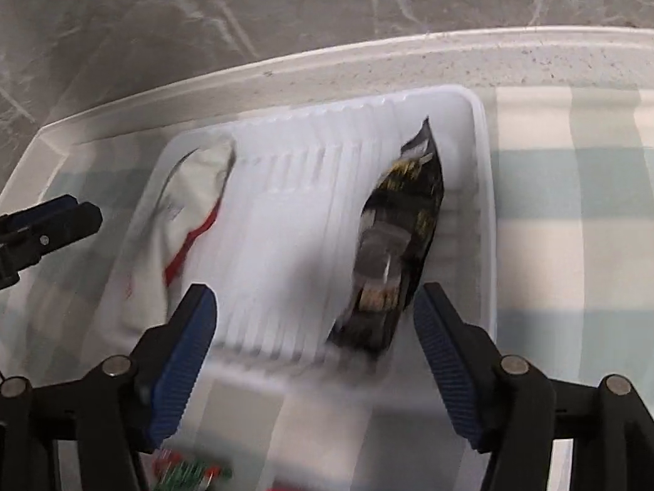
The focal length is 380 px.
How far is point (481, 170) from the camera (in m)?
0.201
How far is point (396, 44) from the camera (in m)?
0.250
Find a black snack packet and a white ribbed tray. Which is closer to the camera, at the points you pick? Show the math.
Black snack packet: pixel (400, 211), depth ≈ 20.8 cm
White ribbed tray: pixel (275, 259), depth ≈ 26.3 cm
Depths: 20.8 < 26.3
Closer to the camera: black snack packet
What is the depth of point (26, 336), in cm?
33.1
